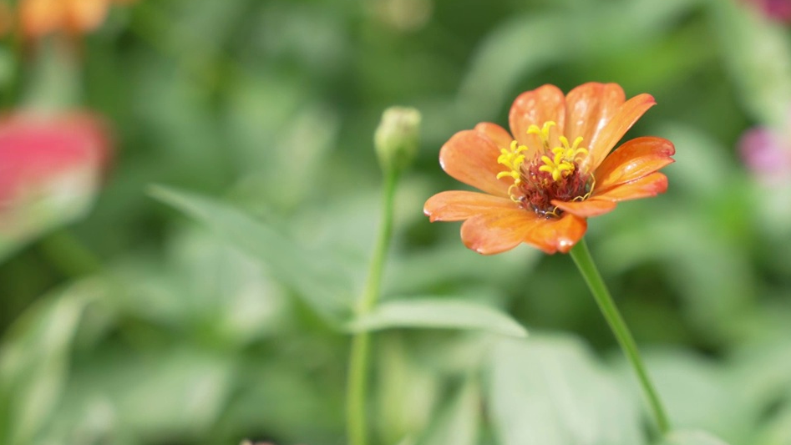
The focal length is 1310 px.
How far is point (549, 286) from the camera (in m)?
0.471
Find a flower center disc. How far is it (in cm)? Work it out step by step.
Location: (545, 172)
Edges: (498, 160), (594, 183)
Apparent span = sqrt((594 - 498)^2 + (183 - 160)^2) = 99 px
Real span ≈ 2.0 cm
Distance = focal length * real span / apparent span = 1310 * 2.0 / 99 = 26.5 cm
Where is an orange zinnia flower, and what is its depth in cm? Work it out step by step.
Location: (549, 168)
Edges: (427, 214), (666, 140)
Apparent span = sqrt((666 - 427)^2 + (214 - 140)^2) = 250 px
Real span ≈ 5.1 cm
Distance = focal length * real span / apparent span = 1310 * 5.1 / 250 = 26.7 cm
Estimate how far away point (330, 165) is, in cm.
51.0
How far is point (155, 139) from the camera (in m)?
0.542
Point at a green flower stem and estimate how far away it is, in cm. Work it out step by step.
Location: (620, 331)
Edges: (577, 243), (669, 431)
Apparent span = sqrt((669 - 577)^2 + (431 - 243)^2) = 209 px
Real span ≈ 4.2 cm
Distance = focal length * real span / apparent span = 1310 * 4.2 / 209 = 26.3 cm
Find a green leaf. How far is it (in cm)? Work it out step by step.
Location: (270, 252)
Edges: (154, 186), (349, 304)
Apparent span = sqrt((349 - 154)^2 + (304 - 186)^2) = 228 px
Real span ≈ 5.0 cm
Distance = focal length * real span / apparent span = 1310 * 5.0 / 228 = 28.7 cm
